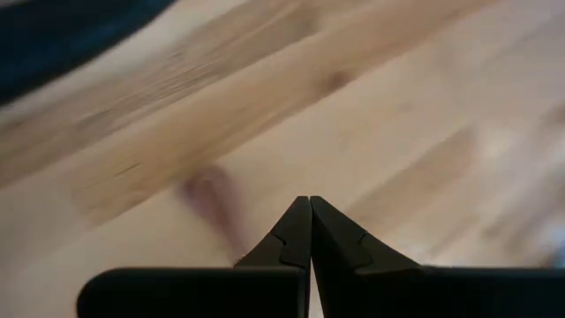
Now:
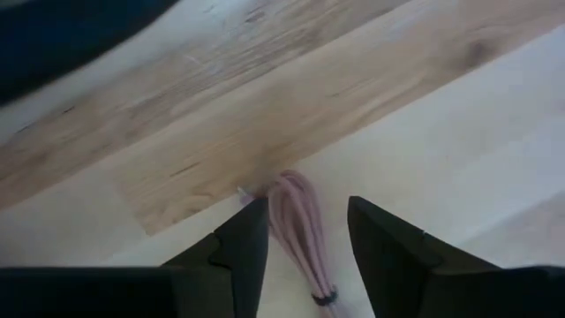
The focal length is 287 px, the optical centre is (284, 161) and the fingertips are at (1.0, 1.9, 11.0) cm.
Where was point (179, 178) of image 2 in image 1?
[123, 177]
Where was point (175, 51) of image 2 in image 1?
[116, 78]
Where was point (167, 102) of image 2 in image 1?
[109, 116]
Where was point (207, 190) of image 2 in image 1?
[145, 186]
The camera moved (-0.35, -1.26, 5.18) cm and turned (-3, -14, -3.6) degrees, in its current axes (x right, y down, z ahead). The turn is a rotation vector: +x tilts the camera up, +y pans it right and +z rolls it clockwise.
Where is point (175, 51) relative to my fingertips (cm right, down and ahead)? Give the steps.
In image 1: (116, 78)
Lens distortion: small
Without the rotation = (116, 78) rotated by (3, 14, 3.6) degrees = (203, 63)
Disparity in x = 203 - 175 = 28 px
Pixels from centre = 203 - 284 = -81 px
Depth = (focal length * move right - pixels from centre * move ahead) / disparity = (287 * (-0.35) - (-81) * 5.18) / 28 = (-100.45 - (-419.58)) / 28 = 319.13 / 28 = 11.4 cm
Right of the camera = (x - centre x) * depth / focal length = (175 - 284) * 11.4 / 287 = -4.3 cm
Down from the camera = (y - centre y) * depth / focal length = (51 - 161) * 11.4 / 287 = -4.4 cm
From the fingertips = (right, down, depth) - fingertips = (-4.3, -4.4, 11.4) - (1.0, 1.9, 11.0) = (-5.3, -6.3, 0.4) cm
Between the fingers? no
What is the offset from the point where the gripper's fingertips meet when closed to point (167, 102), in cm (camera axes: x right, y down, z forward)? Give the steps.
In image 1: (109, 116)
Lens distortion: small
Without the rotation = (109, 116) rotated by (3, 14, 3.6) degrees = (196, 98)
Disparity in x = 196 - 167 = 29 px
Pixels from centre = 196 - 284 = -88 px
Depth = (focal length * move right - pixels from centre * move ahead) / disparity = (287 * (-0.35) - (-88) * 5.18) / 29 = (-100.45 - (-455.84)) / 29 = 355.39 / 29 = 12.3 cm
Right of the camera = (x - centre x) * depth / focal length = (167 - 284) * 12.3 / 287 = -5.0 cm
Down from the camera = (y - centre y) * depth / focal length = (102 - 161) * 12.3 / 287 = -2.5 cm
From the fingertips = (right, down, depth) - fingertips = (-5.0, -2.5, 12.3) - (1.0, 1.9, 11.0) = (-6.0, -4.4, 1.3) cm
Between the fingers? no
